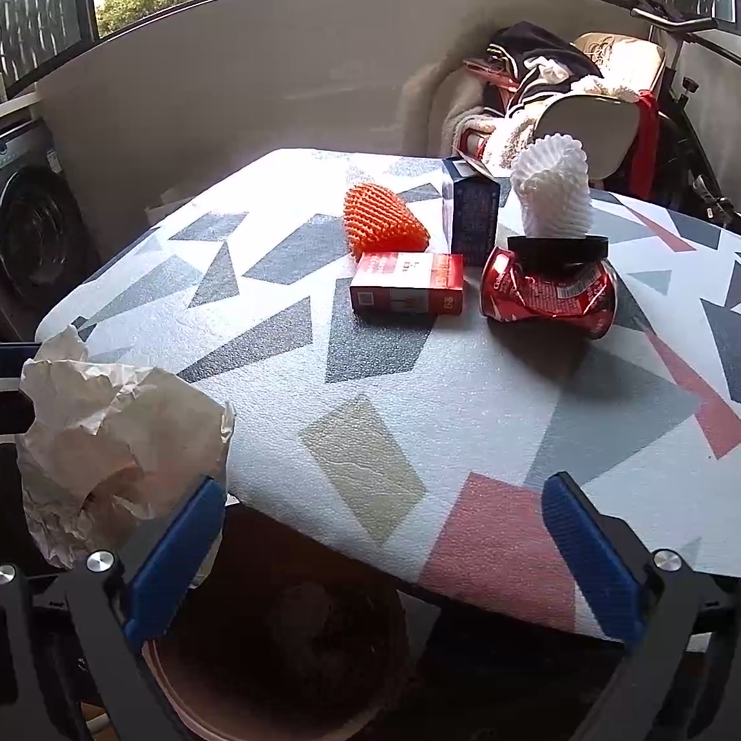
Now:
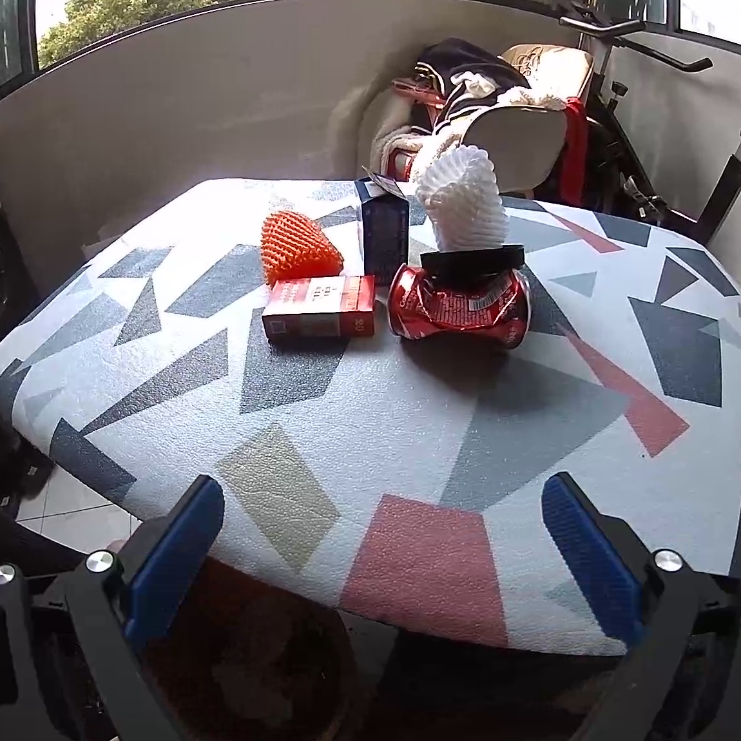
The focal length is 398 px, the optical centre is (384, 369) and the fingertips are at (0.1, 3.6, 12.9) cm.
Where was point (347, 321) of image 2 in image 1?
[436, 298]
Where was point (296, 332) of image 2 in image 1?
[383, 305]
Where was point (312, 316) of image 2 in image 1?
[401, 290]
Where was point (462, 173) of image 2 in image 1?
[556, 161]
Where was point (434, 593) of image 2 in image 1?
[514, 573]
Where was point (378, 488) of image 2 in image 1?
[465, 466]
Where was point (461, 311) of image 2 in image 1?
[550, 298]
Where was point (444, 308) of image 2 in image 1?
[534, 293]
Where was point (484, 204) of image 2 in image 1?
[576, 194]
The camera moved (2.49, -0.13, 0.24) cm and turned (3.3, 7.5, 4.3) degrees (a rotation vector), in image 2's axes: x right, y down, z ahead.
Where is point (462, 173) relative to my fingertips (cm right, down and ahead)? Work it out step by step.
Match in image 1: (556, 161)
Lens distortion: too large to triangulate
Depth ≈ 25.7 cm
Right of the camera ≈ 5.6 cm
Down from the camera ≈ -14.1 cm
Offset = (right, down, depth) − fingertips = (5.6, -14.1, 25.7) − (0.1, 3.6, 12.9) = (5.5, -17.7, 12.8) cm
Between the fingers? no
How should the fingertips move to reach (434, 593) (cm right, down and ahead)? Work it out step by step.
Match in image 1: (514, 573)
Lens distortion: too large to triangulate
Depth ≈ 16.9 cm
Right of the camera ≈ 2.4 cm
Down from the camera ≈ 10.8 cm
Offset = (right, down, depth) − fingertips = (2.4, 10.8, 16.9) − (0.1, 3.6, 12.9) = (2.3, 7.2, 4.0) cm
Between the fingers? no
